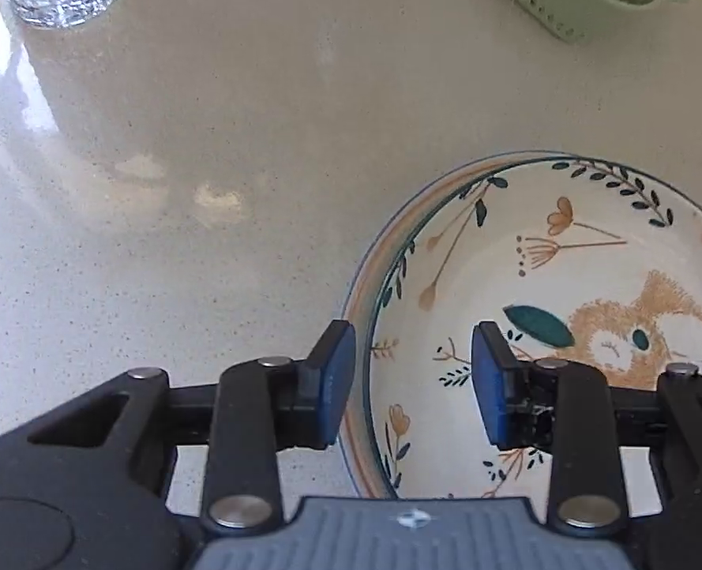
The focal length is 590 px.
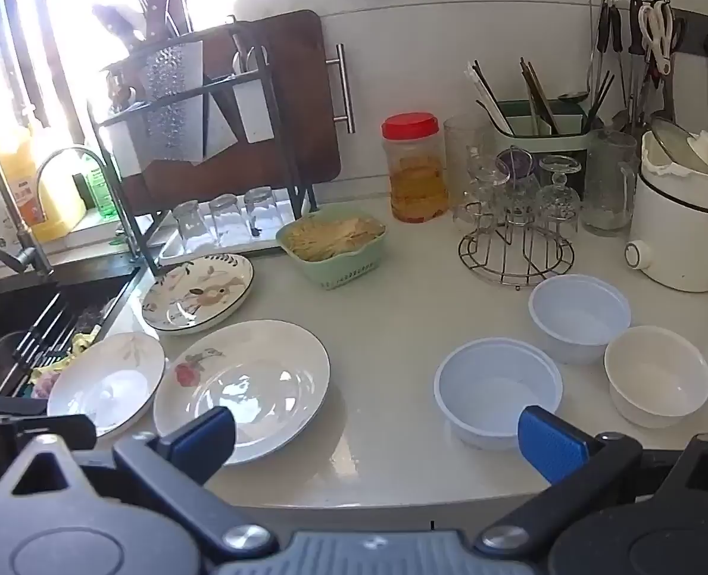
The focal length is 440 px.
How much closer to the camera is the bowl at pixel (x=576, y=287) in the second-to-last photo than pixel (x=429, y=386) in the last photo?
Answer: 20.4 cm
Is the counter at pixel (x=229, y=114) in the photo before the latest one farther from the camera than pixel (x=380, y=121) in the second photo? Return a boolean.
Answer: false
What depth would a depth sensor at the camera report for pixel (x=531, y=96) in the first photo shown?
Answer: approx. 29.8 cm
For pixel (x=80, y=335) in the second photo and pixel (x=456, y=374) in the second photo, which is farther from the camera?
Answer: pixel (x=80, y=335) in the second photo
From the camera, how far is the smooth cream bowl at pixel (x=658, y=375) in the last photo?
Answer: approx. 37.7 cm
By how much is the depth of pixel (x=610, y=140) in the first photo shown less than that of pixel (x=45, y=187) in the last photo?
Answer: 51.4 cm
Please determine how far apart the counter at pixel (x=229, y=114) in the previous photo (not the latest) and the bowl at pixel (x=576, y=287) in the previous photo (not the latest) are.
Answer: approx. 17.5 cm
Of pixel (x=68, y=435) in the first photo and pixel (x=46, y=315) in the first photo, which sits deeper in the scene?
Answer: pixel (x=46, y=315) in the first photo
